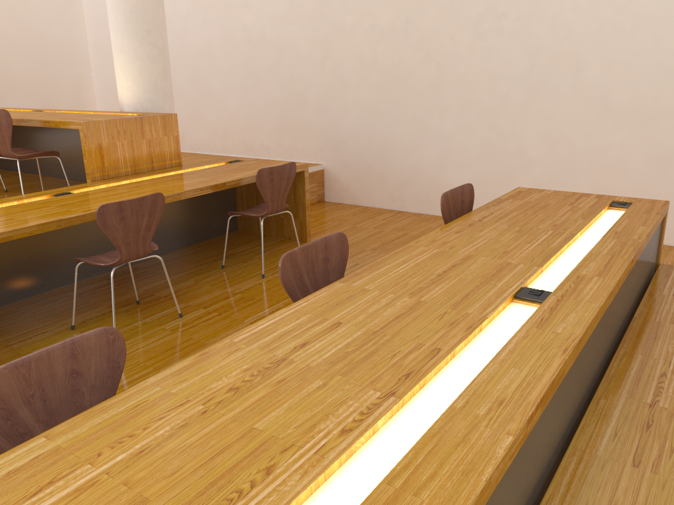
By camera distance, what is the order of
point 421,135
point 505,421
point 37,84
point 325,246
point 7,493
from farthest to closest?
point 37,84, point 421,135, point 325,246, point 505,421, point 7,493

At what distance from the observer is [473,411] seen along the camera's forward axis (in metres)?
1.16

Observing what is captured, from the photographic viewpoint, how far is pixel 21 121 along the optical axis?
405 cm

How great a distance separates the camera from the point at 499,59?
4579 millimetres

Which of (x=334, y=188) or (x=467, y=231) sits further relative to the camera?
(x=334, y=188)

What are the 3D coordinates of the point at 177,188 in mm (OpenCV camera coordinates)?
(-953, -383, 3485)

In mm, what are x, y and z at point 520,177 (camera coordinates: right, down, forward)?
(1487, -604, 4718)

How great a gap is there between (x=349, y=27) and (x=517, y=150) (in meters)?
1.90

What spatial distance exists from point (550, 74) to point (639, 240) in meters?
2.53

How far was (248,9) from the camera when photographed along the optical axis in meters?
5.84

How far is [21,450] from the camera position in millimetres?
1068

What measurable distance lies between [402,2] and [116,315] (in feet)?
11.4

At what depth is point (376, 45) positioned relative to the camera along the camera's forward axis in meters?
5.15

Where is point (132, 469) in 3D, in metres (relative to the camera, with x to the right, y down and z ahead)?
(-0.35, 0.38, 1.01)

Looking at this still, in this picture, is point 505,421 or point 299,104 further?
point 299,104

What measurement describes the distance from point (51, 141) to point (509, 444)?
522cm

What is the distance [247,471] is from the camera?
39.3 inches

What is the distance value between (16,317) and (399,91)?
138 inches

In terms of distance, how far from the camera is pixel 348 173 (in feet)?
18.6

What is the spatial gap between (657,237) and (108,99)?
6.75m

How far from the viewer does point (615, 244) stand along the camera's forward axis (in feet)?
7.26

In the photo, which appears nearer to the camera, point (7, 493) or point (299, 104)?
point (7, 493)

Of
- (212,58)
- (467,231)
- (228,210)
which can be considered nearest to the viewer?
(467,231)
